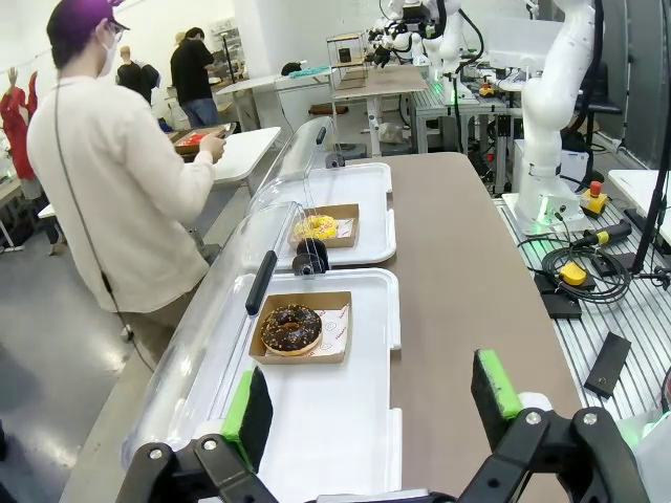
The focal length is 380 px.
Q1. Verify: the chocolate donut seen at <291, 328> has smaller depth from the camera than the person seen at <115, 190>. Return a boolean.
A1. True

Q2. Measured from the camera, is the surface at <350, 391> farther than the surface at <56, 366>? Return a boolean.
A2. False

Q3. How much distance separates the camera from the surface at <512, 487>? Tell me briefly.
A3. 7.4 centimetres.

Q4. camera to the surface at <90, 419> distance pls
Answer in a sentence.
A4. I'd say 144.8 centimetres.

